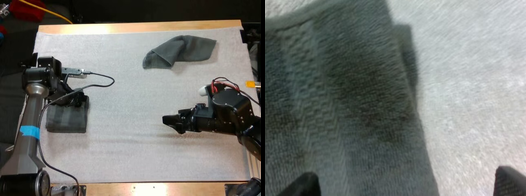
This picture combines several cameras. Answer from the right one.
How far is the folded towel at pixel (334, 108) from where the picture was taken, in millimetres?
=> 131
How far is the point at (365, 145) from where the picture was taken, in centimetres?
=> 13.3
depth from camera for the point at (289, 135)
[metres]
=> 0.131
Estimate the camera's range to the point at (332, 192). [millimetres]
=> 131
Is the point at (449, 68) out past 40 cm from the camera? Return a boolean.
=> false
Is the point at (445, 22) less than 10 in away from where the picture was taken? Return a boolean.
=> true
